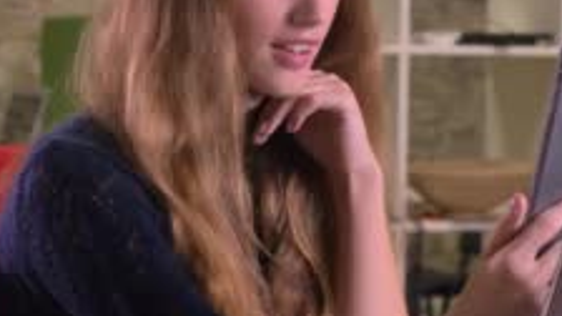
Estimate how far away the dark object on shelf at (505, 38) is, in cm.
508.6
